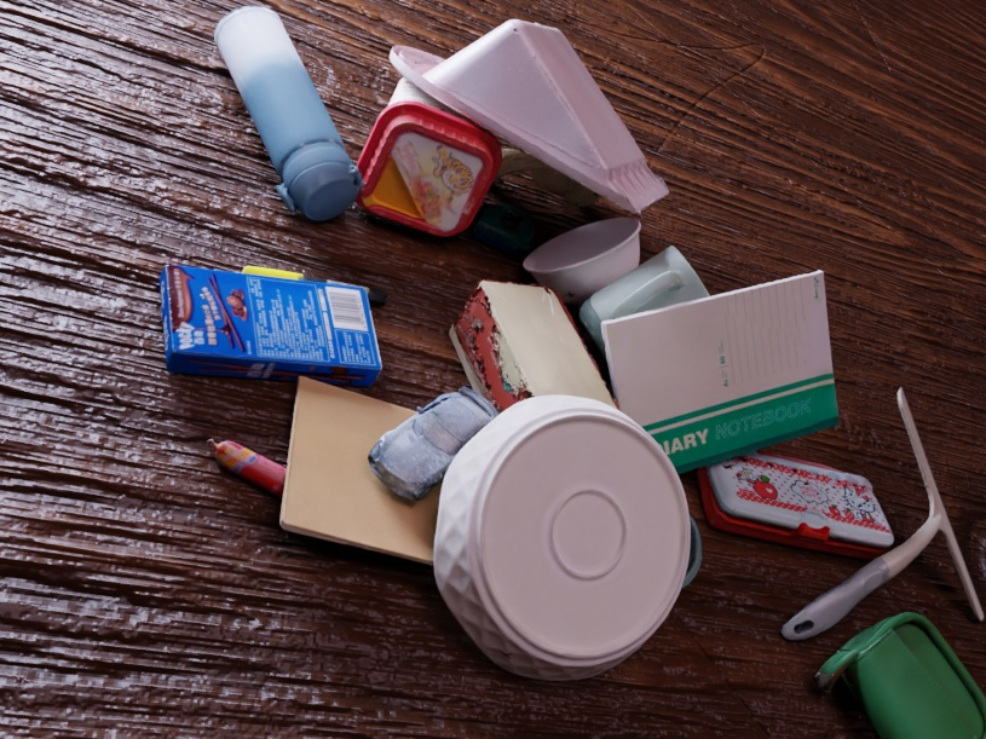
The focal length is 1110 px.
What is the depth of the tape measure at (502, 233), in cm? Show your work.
Endpoints: (476, 216), (532, 244)
Physical size: about 6.1 cm
Size in the image = sqrt((532 - 476)^2 + (244 - 216)^2) = 63 px
Distance from the camera = focal length * physical size / size in the image = 1110 * 6.1 / 63 = 107.5 cm
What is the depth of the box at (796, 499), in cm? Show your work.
Endpoints: (700, 486), (887, 521)
Physical size: about 17.7 cm
Size in the image = sqrt((887 - 700)^2 + (521 - 486)^2) = 190 px
Distance from the camera = focal length * physical size / size in the image = 1110 * 17.7 / 190 = 103.4 cm
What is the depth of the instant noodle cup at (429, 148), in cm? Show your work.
Endpoints: (368, 136), (483, 202)
Physical size: about 12.4 cm
Size in the image = sqrt((483 - 368)^2 + (202 - 136)^2) = 133 px
Distance from the camera = focal length * physical size / size in the image = 1110 * 12.4 / 133 = 103.5 cm
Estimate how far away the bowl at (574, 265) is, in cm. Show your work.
Endpoints: (539, 284), (639, 222)
Physical size: about 11.3 cm
Size in the image = sqrt((639 - 539)^2 + (284 - 222)^2) = 118 px
Distance from the camera = focal length * physical size / size in the image = 1110 * 11.3 / 118 = 106.3 cm
